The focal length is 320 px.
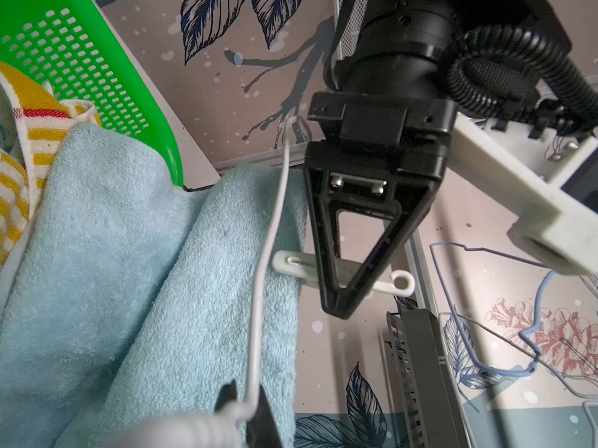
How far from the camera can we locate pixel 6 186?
159mm

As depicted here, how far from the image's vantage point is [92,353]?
0.19m

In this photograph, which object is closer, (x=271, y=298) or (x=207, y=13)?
(x=271, y=298)

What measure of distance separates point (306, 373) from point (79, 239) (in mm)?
588

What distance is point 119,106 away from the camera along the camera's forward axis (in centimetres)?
31.3

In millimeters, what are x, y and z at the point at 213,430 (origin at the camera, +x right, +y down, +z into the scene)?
(-20, 45, 72)

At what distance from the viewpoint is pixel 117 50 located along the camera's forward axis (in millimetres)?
277

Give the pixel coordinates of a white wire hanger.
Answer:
(257, 316)

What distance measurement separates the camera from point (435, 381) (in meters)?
0.48

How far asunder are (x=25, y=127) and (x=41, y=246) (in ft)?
0.26

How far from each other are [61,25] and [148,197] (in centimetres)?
18.7

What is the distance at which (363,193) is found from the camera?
0.17 m

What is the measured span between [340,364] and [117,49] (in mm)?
629

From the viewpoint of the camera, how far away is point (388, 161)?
166 mm

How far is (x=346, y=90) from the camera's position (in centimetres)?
18.7

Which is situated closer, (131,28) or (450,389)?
(131,28)

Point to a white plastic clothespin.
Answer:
(397, 282)

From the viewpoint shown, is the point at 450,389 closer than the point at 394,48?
No

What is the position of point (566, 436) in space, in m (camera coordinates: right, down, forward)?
(0.410, 0.312, 0.590)
